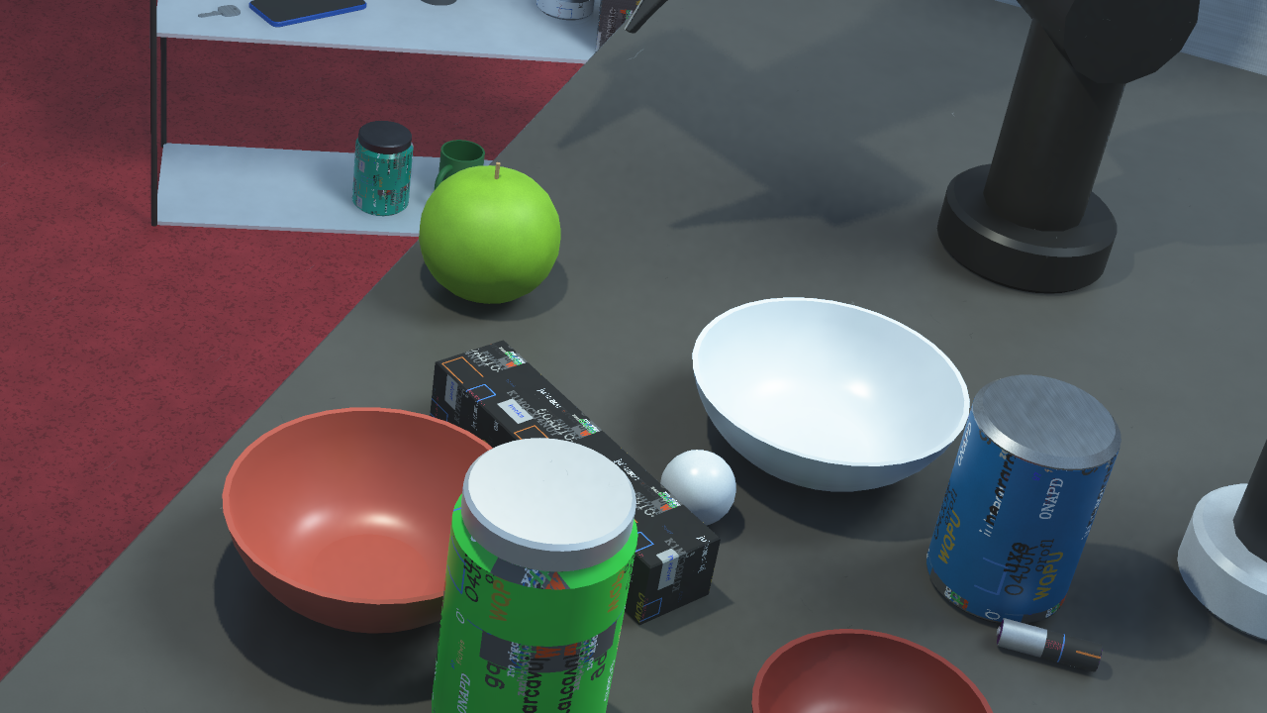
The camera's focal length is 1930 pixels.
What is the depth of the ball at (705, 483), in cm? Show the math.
Actual size: about 3.7 cm
Edge pixels: (676, 457), (730, 506)
Apparent size = sqrt((730 - 676)^2 + (506 - 457)^2) = 73 px
Depth = focal length * actual size / apparent size = 1930 * 3.7 / 73 = 97.8 cm
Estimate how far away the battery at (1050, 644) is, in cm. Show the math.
Actual size: about 5.2 cm
Edge pixels: (997, 631), (1100, 658)
Apparent size = sqrt((1100 - 997)^2 + (658 - 631)^2) = 106 px
Depth = focal length * actual size / apparent size = 1930 * 5.2 / 106 = 94.7 cm
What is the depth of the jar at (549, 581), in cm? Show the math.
Actual size: about 7.6 cm
Edge pixels: (447, 570), (628, 590)
Apparent size = sqrt((628 - 447)^2 + (590 - 570)^2) = 182 px
Depth = focal length * actual size / apparent size = 1930 * 7.6 / 182 = 80.6 cm
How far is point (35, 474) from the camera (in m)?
2.34
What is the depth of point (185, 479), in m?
2.37
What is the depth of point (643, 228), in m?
1.25
